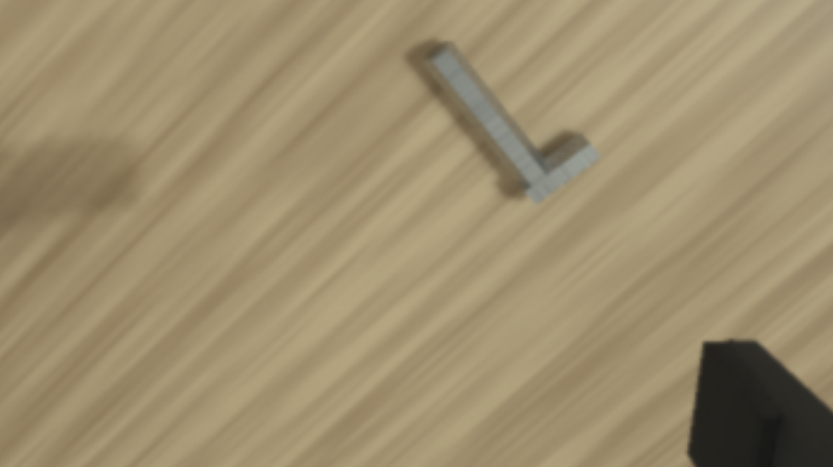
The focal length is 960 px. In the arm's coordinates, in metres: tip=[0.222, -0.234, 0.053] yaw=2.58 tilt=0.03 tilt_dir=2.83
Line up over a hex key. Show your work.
Hex key: at (504, 129)
Spot straight below the gripper: (290, 133)
Offset right in the picture ≈ 0.045 m
Offset up in the picture ≈ 0.004 m
Picture right, in the arm's axes = (cos(yaw), sin(yaw)) = (cos(2.58), sin(2.58)) = (-0.846, 0.533)
Picture up, in the arm's axes = (-sin(yaw), cos(yaw)) = (-0.533, -0.846)
Move = offset right × picture right + offset up × picture up = 0.045 × (-0.846, 0.533) + 0.004 × (-0.533, -0.846) = (-0.040, 0.021) m
Target = tip + move = (0.222, -0.234) + (-0.040, 0.021) = (0.182, -0.213) m
Distance to move = √((-0.040)² + 0.021²) = 0.045 m
Lined up to begin with (within 0.02 m)? 0.045 ≥ 0.02, so no
